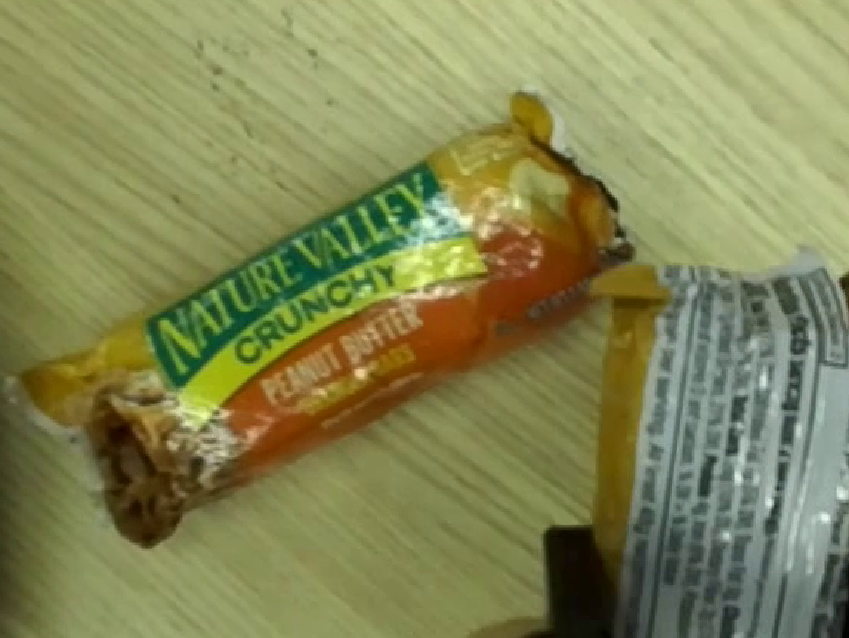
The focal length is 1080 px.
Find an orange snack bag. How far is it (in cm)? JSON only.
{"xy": [438, 273], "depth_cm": 20.9}
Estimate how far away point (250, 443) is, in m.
0.22
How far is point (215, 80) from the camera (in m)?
0.23
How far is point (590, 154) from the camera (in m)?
0.23
